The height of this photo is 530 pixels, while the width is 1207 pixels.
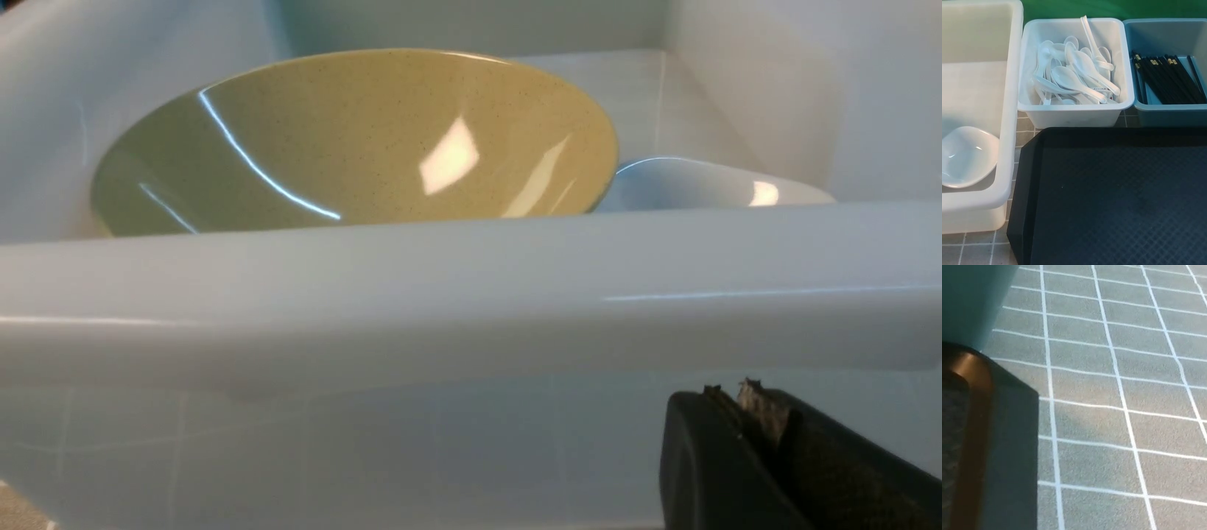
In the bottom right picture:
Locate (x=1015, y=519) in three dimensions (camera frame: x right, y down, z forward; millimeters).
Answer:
(-26, 54, 275)

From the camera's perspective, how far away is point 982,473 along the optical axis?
11.81 inches

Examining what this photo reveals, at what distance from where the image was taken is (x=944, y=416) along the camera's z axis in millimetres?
395

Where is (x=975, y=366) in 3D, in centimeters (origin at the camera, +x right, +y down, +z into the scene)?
(-7.0, -2.2, 44.0)

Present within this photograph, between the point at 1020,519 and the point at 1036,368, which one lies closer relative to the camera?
the point at 1020,519

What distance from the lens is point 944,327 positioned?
457 millimetres

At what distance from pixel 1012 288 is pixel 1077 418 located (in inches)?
8.17

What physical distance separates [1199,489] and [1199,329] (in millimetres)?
251

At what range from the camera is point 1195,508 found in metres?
0.379

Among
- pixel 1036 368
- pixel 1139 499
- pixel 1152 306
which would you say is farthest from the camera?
pixel 1152 306

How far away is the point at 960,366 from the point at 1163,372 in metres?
0.170

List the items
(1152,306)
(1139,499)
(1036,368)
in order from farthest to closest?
(1152,306)
(1036,368)
(1139,499)

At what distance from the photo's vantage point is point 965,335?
46.4 centimetres

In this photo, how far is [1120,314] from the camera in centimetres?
60.1

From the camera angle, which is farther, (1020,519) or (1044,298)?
(1044,298)

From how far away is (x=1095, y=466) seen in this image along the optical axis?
0.391 metres

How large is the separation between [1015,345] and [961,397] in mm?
101

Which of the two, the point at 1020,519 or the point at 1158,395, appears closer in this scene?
the point at 1020,519

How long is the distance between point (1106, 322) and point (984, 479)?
0.314 metres

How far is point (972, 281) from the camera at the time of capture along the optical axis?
1.402ft

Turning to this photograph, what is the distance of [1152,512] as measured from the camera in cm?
36.6

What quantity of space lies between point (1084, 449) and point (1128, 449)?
31mm

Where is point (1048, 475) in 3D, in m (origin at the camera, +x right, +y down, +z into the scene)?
(-0.015, 0.046, 0.372)
